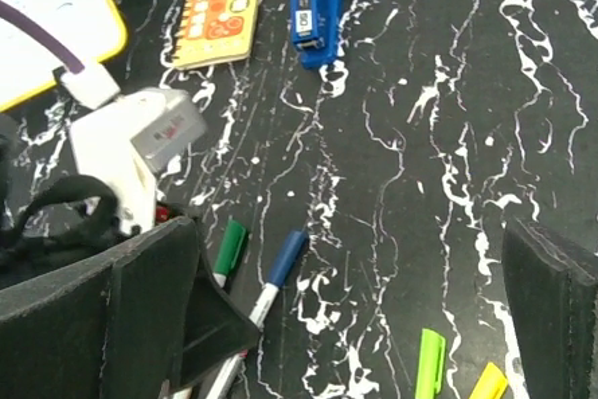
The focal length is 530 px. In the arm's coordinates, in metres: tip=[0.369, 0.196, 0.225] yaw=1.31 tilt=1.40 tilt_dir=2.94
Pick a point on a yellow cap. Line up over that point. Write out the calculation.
Yellow cap: pixel (491, 386)
Spot straight below the gripper: (468, 351)
Gap right in the picture ~ 0.013 m
Gap up in the picture ~ -0.021 m
Picture right, in the arm's axes = (cos(yaw), sin(yaw)) = (cos(1.31), sin(1.31)) = (0.258, 0.966)
Picture up, in the arm's axes = (-sin(yaw), cos(yaw)) = (-0.966, 0.258)
Move = gap right * picture right + gap up * picture up = 0.013 * (0.258, 0.966) + (-0.021) * (-0.966, 0.258) = (0.024, 0.007) m
Goal = tip + move = (0.369, 0.196) + (0.024, 0.007) = (0.393, 0.203) m
Distance to move = sqrt(0.024**2 + 0.007**2) = 0.025 m
Already lined up (within 0.02 m)? 0.025 >= 0.02, so no
